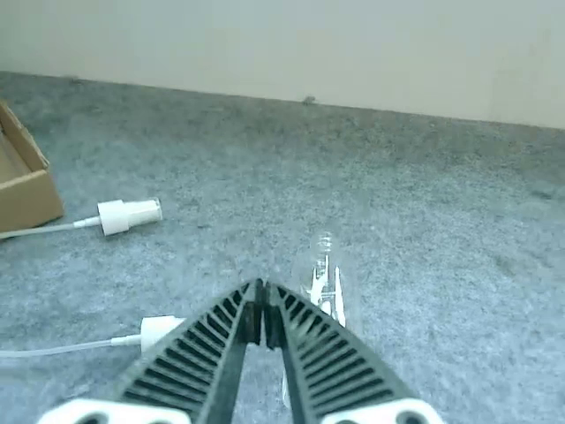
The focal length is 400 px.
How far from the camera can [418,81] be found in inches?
16.92

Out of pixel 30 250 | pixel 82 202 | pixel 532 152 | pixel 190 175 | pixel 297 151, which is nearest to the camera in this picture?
pixel 30 250

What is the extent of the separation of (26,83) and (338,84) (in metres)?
0.34

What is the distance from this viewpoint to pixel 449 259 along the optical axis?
29.5 centimetres

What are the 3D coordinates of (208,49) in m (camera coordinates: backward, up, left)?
(-0.420, 0.172, 0.088)

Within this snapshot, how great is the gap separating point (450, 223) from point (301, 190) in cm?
12.5

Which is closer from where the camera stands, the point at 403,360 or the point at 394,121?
the point at 403,360

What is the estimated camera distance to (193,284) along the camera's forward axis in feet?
0.85

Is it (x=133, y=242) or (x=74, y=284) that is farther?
(x=133, y=242)

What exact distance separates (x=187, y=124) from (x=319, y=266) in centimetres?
21.4

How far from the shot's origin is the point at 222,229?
0.30 meters

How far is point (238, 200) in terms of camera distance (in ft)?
1.06

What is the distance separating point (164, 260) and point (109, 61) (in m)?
0.28

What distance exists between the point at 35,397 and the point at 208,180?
7.55 inches

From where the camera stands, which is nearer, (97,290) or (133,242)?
(97,290)

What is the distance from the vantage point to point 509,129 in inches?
17.48

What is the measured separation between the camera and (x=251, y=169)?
1.164 ft

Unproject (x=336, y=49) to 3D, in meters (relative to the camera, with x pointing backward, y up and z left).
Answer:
(-0.412, 0.168, -0.046)

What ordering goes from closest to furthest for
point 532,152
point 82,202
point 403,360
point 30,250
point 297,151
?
point 403,360 < point 30,250 < point 82,202 < point 297,151 < point 532,152

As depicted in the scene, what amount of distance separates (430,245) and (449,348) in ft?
0.28

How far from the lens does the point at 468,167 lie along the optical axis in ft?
1.26

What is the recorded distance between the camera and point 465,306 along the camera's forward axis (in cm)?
26.5

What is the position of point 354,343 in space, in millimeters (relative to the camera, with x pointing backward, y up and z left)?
(-96, -31, -15)
